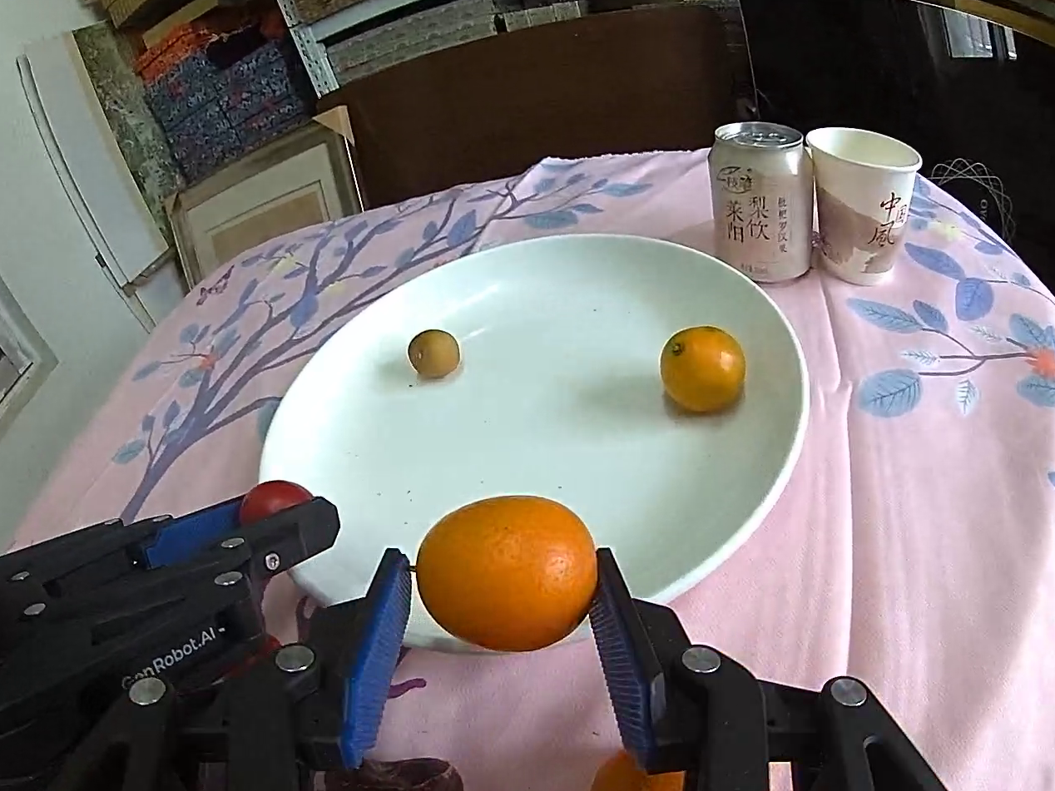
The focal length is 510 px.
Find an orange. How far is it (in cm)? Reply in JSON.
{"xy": [503, 570], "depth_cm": 10.0}
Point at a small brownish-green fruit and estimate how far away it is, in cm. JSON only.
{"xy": [434, 352], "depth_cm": 26.9}
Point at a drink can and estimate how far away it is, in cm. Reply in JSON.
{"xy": [757, 160], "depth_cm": 22.4}
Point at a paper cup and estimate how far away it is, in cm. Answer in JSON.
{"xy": [864, 171], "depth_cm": 19.3}
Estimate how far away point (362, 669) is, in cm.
7.7
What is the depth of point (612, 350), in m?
0.26
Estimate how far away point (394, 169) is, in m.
1.04
